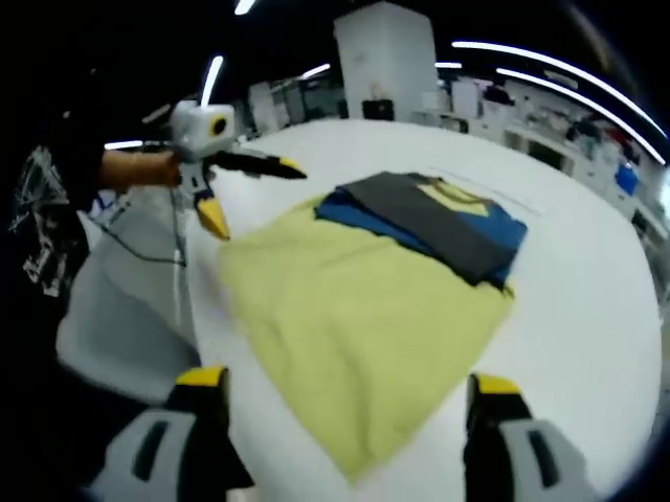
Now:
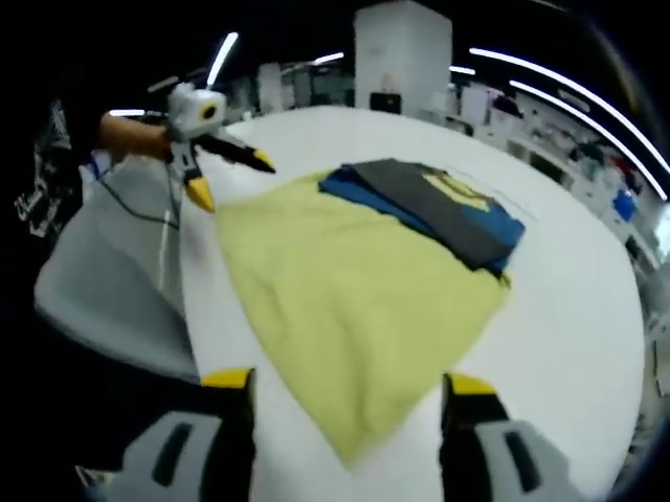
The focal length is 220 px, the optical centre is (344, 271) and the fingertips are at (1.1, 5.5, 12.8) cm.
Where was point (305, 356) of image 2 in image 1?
[309, 387]
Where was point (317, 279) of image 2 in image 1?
[317, 312]
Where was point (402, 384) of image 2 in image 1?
[404, 408]
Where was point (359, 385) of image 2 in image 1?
[362, 413]
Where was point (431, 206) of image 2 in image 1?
[427, 221]
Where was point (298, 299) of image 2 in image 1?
[300, 333]
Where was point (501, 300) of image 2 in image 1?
[505, 312]
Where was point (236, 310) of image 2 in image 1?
[244, 344]
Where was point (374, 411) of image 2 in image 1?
[377, 437]
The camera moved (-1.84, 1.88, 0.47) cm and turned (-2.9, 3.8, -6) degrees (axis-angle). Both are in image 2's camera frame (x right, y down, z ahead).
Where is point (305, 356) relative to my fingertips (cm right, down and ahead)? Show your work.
Match in image 1: (309, 387)
Lens distortion: too large to triangulate
Depth by eye ≈ 15.9 cm
Right of the camera ≈ -3.0 cm
Down from the camera ≈ 6.6 cm
From the fingertips = (right, down, depth) - fingertips = (-3.0, 6.6, 15.9) - (1.1, 5.5, 12.8) = (-4.1, 1.1, 3.1) cm
Would the fingertips close on that exact spot? no
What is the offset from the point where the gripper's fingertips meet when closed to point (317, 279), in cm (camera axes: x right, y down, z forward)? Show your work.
Match in image 1: (317, 312)
Lens distortion: small
With the camera's turn undone = (317, 312) rotated by (2.9, -3.8, 6) degrees = (299, 297)
Shift in x = 299 - 317 = -18 px
Pixels from centre = 299 - 344 = -45 px
Depth = (focal length * move right - pixels from centre * move ahead) / shift = (220 * (-1.84) - (-45) * 0.47) / (-18) = (-404.8 - (-21.15)) / (-18) = -383.65 / (-18) = 21.3 cm
Right of the camera = (x - centre x) * depth / focal length = (317 - 344) * 21.3 / 220 = -2.6 cm
Down from the camera = (y - centre y) * depth / focal length = (279 - 271) * 21.3 / 220 = 0.8 cm
From the fingertips = (right, down, depth) - fingertips = (-2.6, 0.8, 21.3) - (1.1, 5.5, 12.8) = (-3.7, -4.7, 8.5) cm
Would the fingertips close on that exact spot? no
